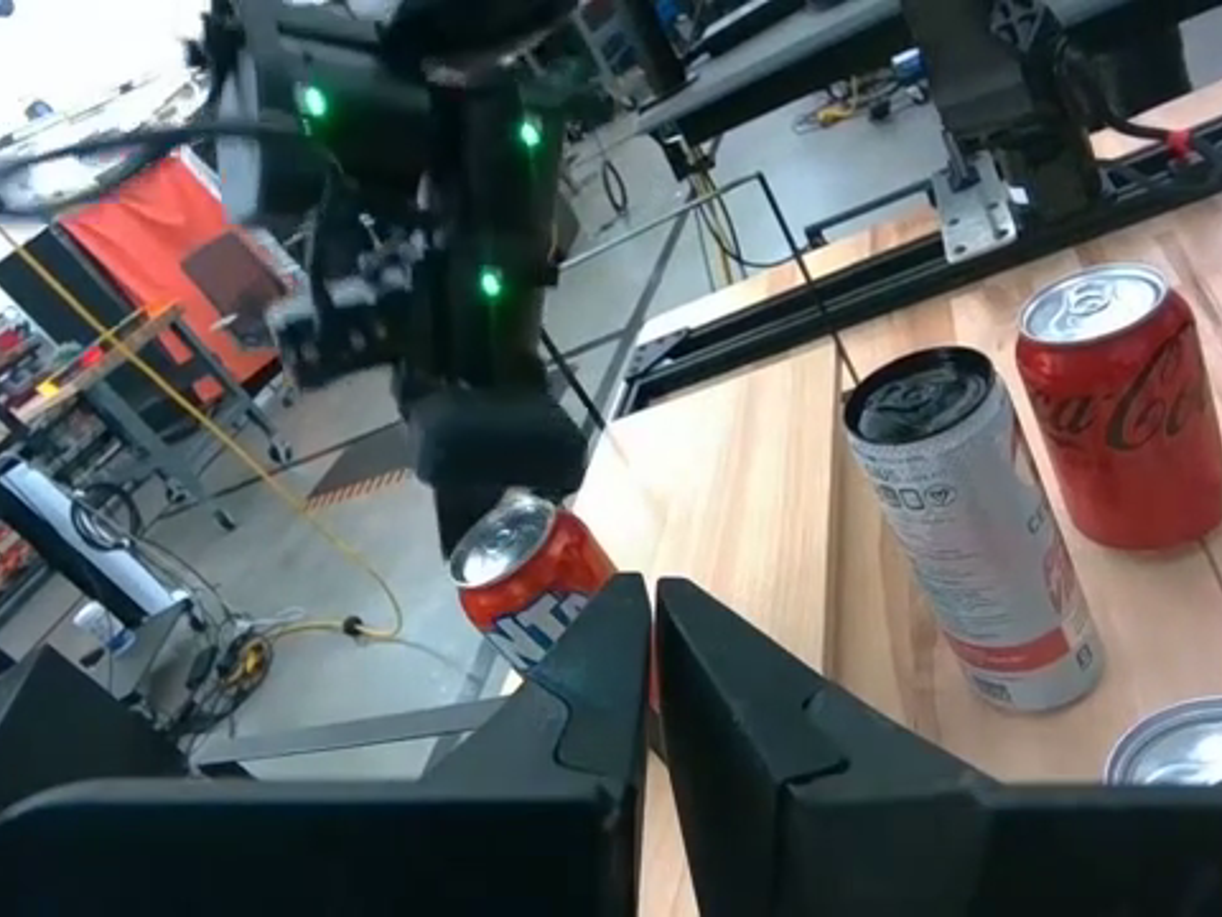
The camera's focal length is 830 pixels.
Input: What is the true length of the red cola can at (x=1108, y=352), not its size in pixels (inches)?
Output: 5.1 inches.
